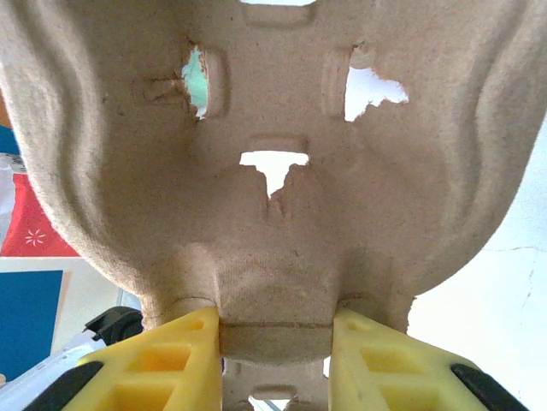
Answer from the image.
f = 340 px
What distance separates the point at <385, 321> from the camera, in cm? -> about 9.3 cm
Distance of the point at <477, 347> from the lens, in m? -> about 0.269 m
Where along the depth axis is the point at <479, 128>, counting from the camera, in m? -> about 0.071 m
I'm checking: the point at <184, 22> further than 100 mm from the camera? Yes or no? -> no
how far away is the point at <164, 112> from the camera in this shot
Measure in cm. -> about 8.2 cm
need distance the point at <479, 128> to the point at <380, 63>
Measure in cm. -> about 2.7 cm
